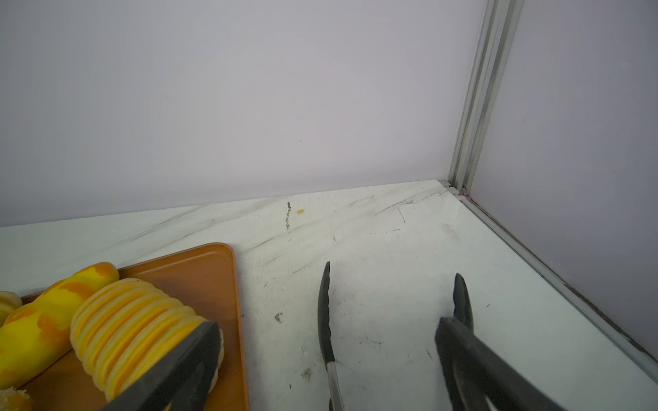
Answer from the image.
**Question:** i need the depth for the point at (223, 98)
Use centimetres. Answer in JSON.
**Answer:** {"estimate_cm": 35.9}

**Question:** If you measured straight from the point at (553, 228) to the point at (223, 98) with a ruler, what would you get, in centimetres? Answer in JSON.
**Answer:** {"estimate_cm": 49.5}

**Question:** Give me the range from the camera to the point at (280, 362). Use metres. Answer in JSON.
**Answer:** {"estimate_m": 0.191}

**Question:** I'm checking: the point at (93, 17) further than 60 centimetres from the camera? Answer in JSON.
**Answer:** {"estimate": false}

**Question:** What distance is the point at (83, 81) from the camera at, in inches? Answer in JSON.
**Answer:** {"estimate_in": 12.9}

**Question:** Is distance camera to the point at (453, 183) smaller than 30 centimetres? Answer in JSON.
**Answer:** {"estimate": false}

